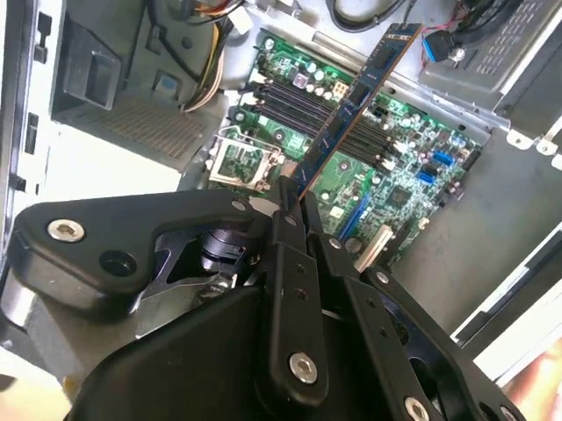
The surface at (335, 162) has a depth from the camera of 36.5 cm.
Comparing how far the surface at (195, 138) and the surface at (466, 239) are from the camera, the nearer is the surface at (195, 138).
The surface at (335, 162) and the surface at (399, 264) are 15.6 cm apart.
